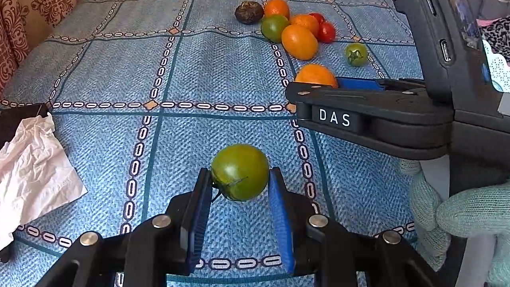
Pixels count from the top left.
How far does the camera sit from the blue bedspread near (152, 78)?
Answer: 237 millimetres
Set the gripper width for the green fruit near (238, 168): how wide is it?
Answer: 27 millimetres
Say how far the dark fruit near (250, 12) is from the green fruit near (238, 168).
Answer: 254 millimetres
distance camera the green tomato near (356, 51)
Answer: 253 millimetres
